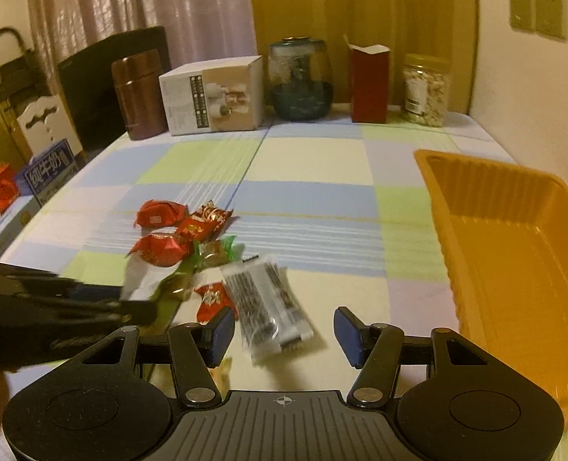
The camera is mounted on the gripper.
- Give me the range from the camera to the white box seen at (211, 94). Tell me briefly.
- Close to 483mm.
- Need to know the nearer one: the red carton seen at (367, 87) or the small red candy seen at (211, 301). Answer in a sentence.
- The small red candy is closest.
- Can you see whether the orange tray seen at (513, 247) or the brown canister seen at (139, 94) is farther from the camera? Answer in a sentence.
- I'd go with the brown canister.
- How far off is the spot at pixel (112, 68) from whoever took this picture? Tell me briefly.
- Maybe 461mm.
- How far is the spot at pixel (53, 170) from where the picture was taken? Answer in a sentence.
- The spot at pixel (53, 170) sits about 714mm away.
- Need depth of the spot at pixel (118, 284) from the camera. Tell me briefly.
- 252mm, roughly.
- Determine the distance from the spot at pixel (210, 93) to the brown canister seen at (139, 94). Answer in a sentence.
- That's roughly 174mm.
